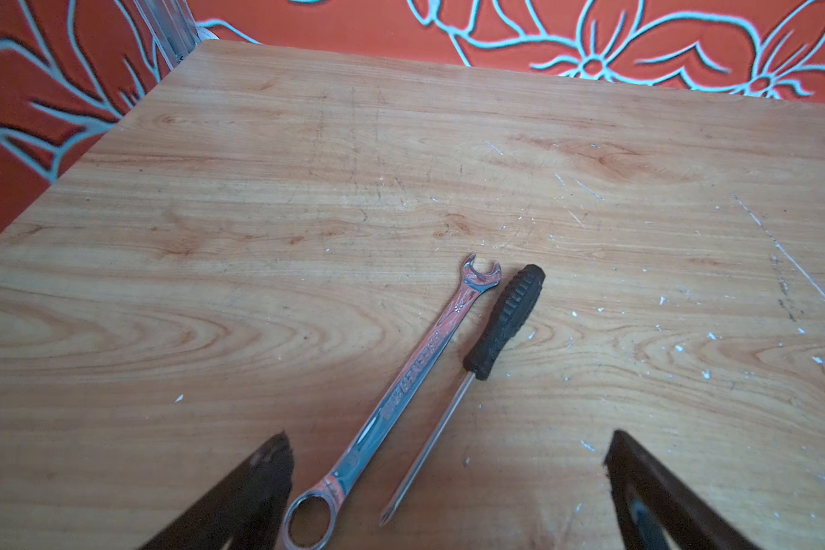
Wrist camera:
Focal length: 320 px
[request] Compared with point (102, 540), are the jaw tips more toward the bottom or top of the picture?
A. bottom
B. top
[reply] B
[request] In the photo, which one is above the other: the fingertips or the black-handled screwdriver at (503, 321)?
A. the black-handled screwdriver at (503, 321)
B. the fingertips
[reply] A
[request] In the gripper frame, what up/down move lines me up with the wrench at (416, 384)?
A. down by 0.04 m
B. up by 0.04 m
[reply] A
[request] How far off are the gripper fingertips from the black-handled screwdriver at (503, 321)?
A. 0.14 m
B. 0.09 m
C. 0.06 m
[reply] B
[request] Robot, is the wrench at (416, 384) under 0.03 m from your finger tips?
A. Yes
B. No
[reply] B
